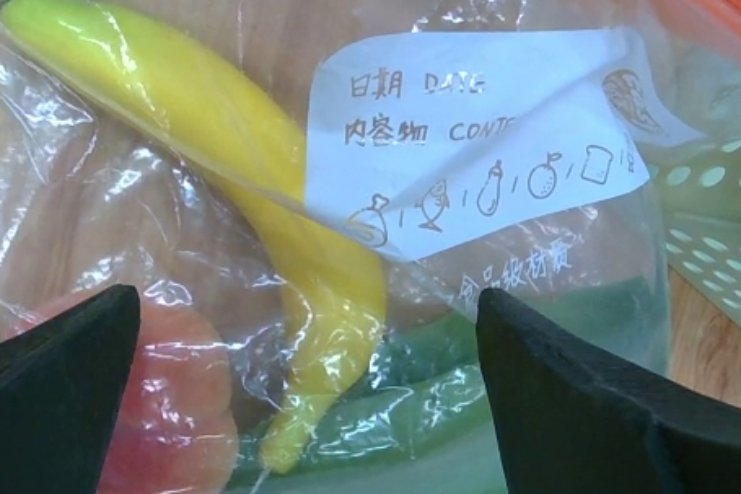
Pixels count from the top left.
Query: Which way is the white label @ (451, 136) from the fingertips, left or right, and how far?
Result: right by 1.3 inches
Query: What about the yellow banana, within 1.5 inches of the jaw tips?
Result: no
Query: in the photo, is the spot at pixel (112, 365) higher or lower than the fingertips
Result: lower
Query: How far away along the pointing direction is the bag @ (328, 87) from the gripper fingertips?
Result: 1.1 inches
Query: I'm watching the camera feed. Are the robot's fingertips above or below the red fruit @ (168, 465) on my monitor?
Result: above
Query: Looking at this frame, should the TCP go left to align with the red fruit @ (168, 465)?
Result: yes
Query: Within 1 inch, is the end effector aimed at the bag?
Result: no
